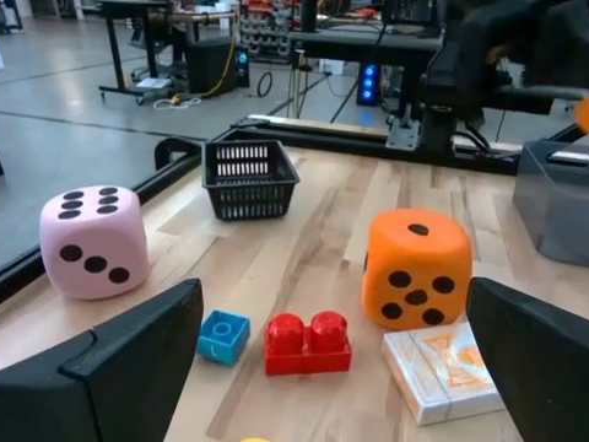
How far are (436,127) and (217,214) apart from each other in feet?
1.29

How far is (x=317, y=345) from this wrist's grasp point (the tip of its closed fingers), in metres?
0.19

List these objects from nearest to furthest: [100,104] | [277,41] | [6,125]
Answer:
[6,125] < [100,104] < [277,41]

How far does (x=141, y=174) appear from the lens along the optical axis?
2.75 m

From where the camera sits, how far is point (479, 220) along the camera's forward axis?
50.4 centimetres

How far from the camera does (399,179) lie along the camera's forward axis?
2.009ft

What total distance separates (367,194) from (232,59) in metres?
4.68

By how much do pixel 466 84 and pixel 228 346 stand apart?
253 mm

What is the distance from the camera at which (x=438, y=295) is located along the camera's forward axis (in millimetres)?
306

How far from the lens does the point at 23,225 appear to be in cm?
213.9

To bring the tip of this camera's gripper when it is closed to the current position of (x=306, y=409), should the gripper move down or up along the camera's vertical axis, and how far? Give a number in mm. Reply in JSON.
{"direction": "down", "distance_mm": 108}

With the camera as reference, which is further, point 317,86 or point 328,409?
point 317,86

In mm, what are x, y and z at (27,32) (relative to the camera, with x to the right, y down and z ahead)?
(-4254, -3004, 6391)

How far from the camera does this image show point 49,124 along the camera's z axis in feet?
11.81

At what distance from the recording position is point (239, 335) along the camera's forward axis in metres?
0.30

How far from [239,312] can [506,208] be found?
39.8cm

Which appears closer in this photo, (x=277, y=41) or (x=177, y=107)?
(x=177, y=107)

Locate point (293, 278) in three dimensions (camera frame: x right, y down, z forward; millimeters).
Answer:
(0, 57, 394)

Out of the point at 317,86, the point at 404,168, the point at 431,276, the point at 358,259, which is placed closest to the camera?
the point at 431,276

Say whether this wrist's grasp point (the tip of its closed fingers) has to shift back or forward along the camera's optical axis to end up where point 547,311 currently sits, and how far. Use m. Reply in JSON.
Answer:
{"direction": "back", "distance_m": 0.028}

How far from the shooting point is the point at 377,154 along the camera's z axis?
27.22 inches

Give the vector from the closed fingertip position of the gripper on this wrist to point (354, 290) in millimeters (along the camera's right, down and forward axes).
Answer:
(44, 46, 269)

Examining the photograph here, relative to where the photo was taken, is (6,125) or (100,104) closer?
(6,125)

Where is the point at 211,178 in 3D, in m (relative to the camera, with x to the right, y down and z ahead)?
(-0.115, -0.059, 0.555)

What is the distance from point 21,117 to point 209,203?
4197 millimetres

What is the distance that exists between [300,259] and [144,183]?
0.26 meters

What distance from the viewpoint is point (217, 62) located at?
4595 mm
